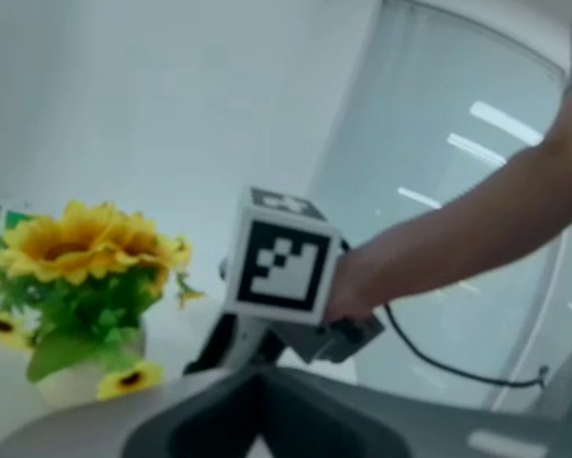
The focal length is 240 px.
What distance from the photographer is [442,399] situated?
78.0 cm

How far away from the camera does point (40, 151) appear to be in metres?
0.26

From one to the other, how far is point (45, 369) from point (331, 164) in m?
0.97

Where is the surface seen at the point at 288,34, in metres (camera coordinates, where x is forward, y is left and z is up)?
(0.866, -0.030, 0.814)

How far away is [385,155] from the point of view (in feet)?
3.01

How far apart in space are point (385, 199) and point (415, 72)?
61.8 cm

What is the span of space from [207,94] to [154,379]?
27.50 inches

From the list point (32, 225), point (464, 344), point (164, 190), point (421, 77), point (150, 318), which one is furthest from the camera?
point (421, 77)

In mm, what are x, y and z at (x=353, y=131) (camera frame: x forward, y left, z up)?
(942, -277, 396)

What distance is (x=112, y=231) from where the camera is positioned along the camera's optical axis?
0.15 m

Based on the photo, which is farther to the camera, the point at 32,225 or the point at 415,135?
the point at 415,135

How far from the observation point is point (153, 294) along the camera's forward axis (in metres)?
0.18

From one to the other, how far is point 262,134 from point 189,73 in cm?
49.0

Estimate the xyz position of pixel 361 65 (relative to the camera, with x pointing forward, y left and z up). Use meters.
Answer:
(0.965, -0.349, 0.727)

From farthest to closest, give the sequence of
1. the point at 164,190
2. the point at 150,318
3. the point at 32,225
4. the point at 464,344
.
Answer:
the point at 464,344 > the point at 164,190 > the point at 150,318 > the point at 32,225

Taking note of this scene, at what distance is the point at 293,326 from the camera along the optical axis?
149 millimetres

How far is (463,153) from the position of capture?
872 millimetres

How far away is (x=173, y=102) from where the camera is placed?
51.0cm

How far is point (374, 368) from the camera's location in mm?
842

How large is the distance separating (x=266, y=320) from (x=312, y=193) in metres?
0.82

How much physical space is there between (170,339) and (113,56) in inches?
19.94

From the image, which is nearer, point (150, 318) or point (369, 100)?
point (150, 318)

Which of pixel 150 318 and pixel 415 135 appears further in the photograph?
pixel 415 135
